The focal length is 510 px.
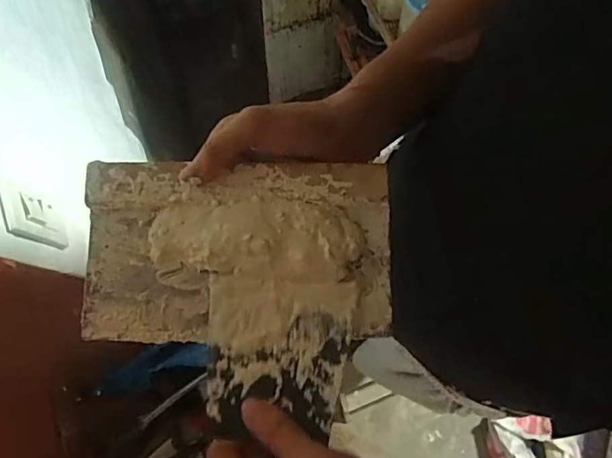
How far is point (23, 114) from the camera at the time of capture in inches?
32.24

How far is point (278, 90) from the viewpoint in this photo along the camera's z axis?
81.43 inches

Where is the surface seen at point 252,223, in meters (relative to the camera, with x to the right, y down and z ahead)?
(-0.035, -0.004, 0.330)

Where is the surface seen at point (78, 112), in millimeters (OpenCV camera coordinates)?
(-449, -230, 1008)

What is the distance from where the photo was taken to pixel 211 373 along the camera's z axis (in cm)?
30.8

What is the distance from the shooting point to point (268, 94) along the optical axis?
2053 millimetres

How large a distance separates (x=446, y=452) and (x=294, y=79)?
5.148ft

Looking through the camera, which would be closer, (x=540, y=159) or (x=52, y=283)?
(x=540, y=159)

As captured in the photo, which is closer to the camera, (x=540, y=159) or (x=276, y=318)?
(x=276, y=318)

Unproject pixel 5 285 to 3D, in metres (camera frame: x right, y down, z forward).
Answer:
(-0.319, 0.060, 0.542)

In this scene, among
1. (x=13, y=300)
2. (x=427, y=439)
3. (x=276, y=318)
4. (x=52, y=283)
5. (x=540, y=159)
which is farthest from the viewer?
(x=427, y=439)

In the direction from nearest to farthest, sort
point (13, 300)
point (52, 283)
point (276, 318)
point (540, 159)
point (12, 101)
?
point (276, 318) < point (540, 159) < point (13, 300) < point (52, 283) < point (12, 101)

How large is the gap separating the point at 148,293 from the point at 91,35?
1.219 metres

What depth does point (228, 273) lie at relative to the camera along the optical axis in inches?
12.98

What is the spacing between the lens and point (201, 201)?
1.099 feet

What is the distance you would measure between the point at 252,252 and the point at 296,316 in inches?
1.93

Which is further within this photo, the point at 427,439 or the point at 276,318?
the point at 427,439

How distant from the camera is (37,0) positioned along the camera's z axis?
103.7 centimetres

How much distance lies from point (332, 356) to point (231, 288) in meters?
0.077

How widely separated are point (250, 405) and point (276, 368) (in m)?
0.027

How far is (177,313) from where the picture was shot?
1.083 ft

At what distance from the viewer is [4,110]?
0.778 meters

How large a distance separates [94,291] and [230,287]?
0.291 ft
